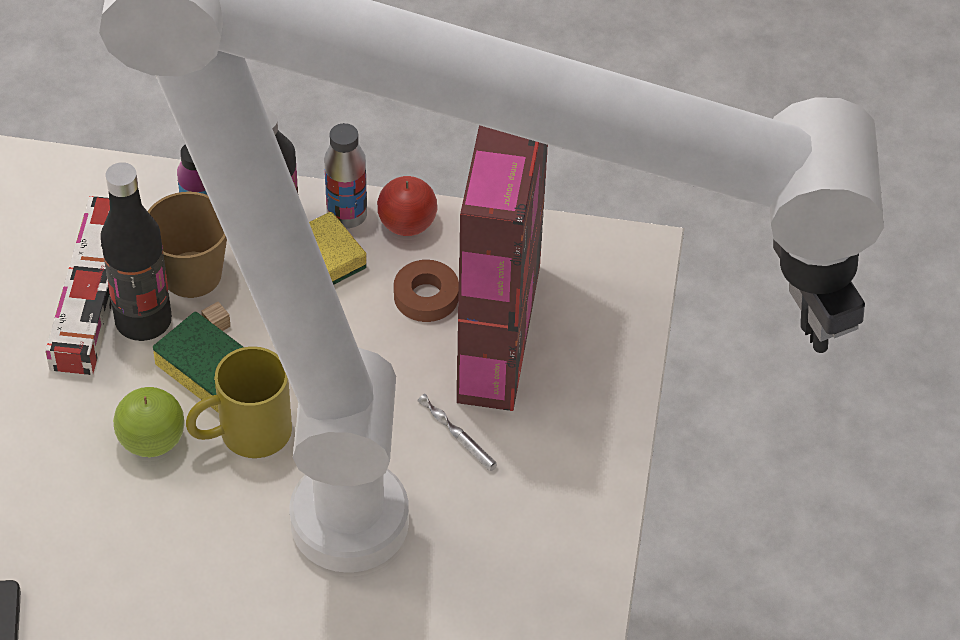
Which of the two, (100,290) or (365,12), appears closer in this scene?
(365,12)

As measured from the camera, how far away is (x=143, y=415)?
7.630 ft

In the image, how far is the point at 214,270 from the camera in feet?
8.101

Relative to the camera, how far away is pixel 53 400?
2412 mm

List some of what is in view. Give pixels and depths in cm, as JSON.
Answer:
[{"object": "box", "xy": [82, 299], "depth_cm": 244.6}, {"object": "mug", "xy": [248, 404], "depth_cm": 230.1}]

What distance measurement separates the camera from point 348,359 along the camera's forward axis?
82.08 inches

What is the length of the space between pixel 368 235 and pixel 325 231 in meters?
0.054

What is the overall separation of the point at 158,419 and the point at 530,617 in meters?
0.416

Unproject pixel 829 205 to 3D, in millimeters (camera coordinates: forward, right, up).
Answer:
(1834, 272, 89)

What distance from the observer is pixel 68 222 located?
2.555m

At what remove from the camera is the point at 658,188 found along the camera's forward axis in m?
3.561

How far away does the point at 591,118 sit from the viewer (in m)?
1.800

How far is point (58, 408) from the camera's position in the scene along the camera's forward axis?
7.893ft

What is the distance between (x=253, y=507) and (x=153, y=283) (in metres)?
0.255

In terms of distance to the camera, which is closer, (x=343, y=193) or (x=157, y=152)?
(x=343, y=193)

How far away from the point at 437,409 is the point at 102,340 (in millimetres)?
362

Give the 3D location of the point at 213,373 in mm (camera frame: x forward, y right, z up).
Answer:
(2397, -271, -54)

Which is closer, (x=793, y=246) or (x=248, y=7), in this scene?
(x=248, y=7)
